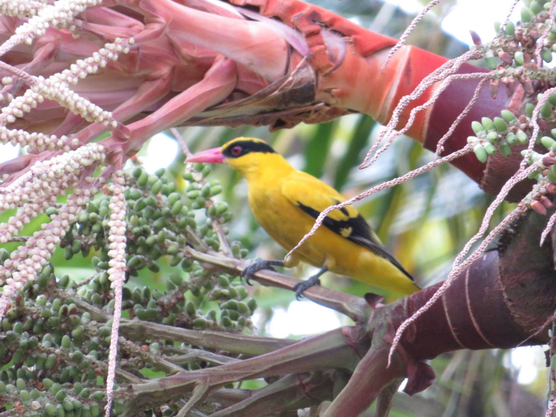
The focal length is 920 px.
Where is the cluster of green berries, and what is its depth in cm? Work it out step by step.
Pixel: (497, 135)
Edges: (467, 143), (527, 123)
Size in pixels = √((527 − 467)² + (143 − 123)²) = 63 px
True size ≈ 5.3 cm
Depth = focal length × true size / size in pixels = 920 × 5.3 / 63 = 77.4 cm
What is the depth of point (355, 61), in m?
0.939
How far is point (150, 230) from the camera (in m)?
0.977
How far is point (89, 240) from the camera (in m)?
0.966
